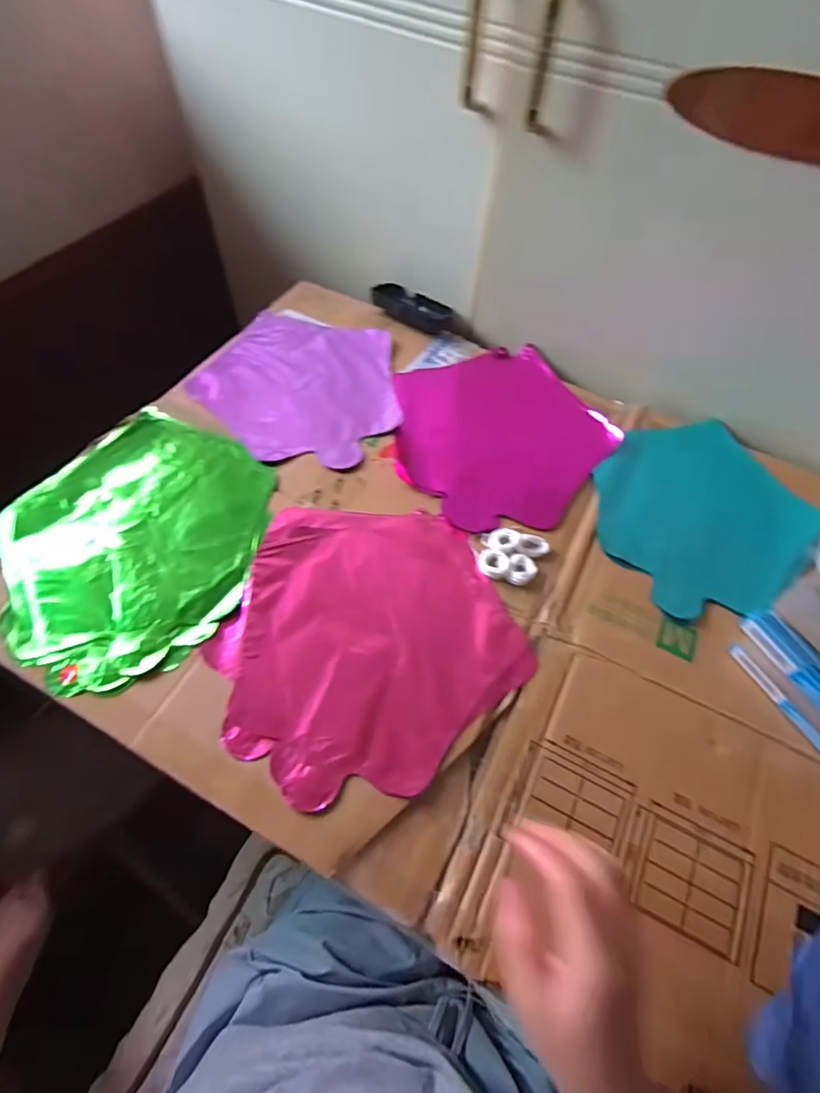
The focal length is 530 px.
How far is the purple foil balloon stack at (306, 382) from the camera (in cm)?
60.5
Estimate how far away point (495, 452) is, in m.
0.58
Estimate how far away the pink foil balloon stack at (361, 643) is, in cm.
44.9
